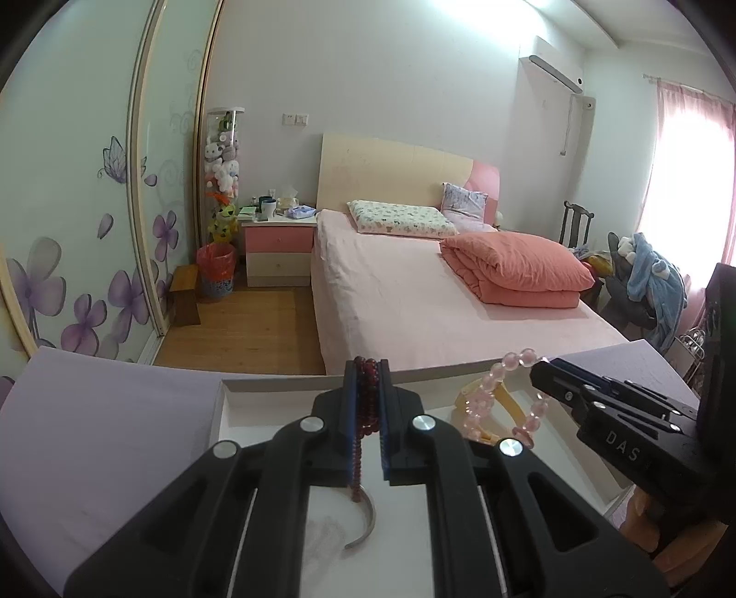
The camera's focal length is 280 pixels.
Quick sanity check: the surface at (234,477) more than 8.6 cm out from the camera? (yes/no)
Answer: no
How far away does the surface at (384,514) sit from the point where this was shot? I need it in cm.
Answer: Looks like 15.7 cm.
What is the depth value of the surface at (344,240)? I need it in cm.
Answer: Maybe 148.7 cm.
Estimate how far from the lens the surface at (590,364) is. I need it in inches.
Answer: The depth is 13.3 in.
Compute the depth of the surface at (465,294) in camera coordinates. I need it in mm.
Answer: About 1178 mm.
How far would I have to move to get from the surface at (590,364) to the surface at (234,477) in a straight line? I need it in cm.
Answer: About 48.3 cm, straight-line.
